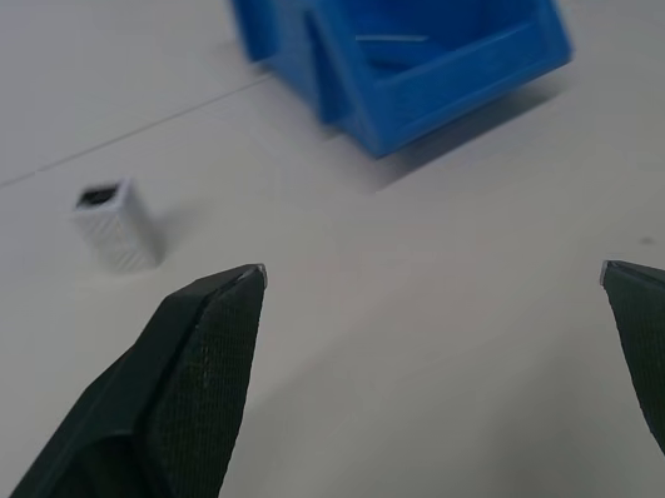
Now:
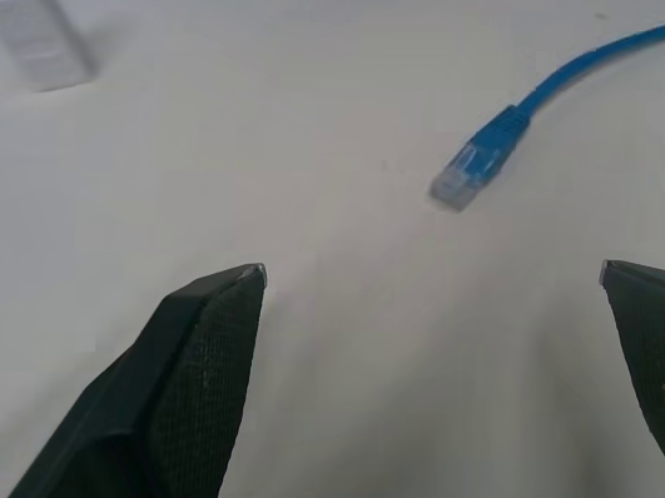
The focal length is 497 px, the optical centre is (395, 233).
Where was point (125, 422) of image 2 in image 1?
on the gripper
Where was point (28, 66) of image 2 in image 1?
[106, 256]
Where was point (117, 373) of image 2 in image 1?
on the gripper
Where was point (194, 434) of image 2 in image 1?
on the gripper
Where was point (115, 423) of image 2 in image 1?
on the gripper
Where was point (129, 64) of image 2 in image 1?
[194, 251]
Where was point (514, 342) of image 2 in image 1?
out of view
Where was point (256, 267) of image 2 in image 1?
on the gripper
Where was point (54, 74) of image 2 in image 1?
[127, 262]
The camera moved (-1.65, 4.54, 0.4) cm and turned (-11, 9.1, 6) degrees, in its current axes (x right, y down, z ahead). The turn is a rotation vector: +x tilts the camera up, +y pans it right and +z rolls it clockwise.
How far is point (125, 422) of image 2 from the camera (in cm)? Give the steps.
Same point in image 1: it moves with the camera, so can't triangulate
Depth by eye ≈ 5.7 cm
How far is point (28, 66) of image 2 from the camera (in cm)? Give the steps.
Same point in image 1: (106, 256)
Lens distortion: too large to triangulate
Depth by eye ≈ 16.9 cm
